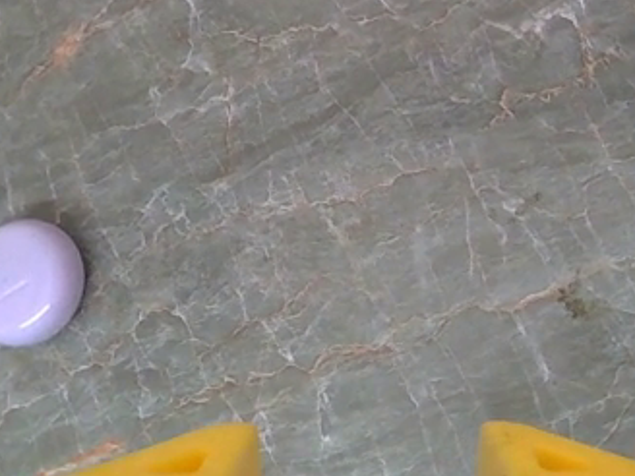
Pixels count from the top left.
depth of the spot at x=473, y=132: 10.4 in
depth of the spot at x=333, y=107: 11.2 in
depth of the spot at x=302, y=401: 10.8 in
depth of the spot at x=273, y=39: 11.7 in
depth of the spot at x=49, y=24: 13.3 in
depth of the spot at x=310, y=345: 10.9 in
